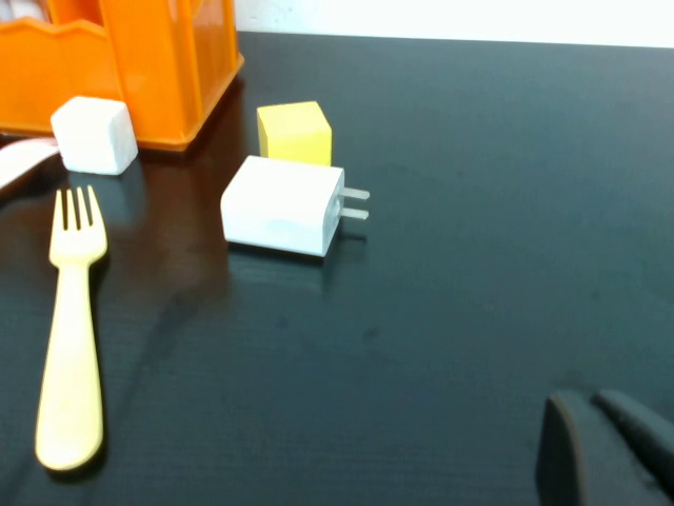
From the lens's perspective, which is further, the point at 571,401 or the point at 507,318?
the point at 507,318

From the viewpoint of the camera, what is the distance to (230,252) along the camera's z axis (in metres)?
0.34

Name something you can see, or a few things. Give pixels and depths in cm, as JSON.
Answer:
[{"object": "black table", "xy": [495, 211], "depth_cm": 38.1}, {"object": "orange cutlery holder", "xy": [147, 64], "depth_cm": 39.9}, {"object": "yellow fork", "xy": [71, 327], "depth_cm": 28.1}, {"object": "white plug adapter", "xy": [283, 207], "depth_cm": 33.2}, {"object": "yellow cube", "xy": [294, 132], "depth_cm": 37.9}, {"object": "white cube", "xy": [95, 134], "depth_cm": 39.6}]

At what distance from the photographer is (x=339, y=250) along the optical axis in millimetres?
348

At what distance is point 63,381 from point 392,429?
0.13 m

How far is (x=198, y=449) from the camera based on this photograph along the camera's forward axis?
0.25 meters

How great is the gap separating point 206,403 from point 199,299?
6.3 centimetres

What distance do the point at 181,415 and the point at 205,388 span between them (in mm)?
16

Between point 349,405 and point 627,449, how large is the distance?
0.608 feet

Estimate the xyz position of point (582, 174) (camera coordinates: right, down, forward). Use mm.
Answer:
(167, -56, 418)

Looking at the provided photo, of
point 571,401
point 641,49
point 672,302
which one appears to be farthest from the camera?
point 641,49

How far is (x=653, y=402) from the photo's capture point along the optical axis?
0.915 feet

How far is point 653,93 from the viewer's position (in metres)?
0.52

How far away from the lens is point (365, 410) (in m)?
0.27

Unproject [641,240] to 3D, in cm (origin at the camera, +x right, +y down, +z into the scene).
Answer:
(18.0, -1.1, 36.7)

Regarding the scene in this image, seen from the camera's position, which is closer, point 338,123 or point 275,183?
point 275,183

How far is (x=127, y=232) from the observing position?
35.2cm

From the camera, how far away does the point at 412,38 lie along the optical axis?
1.989 ft
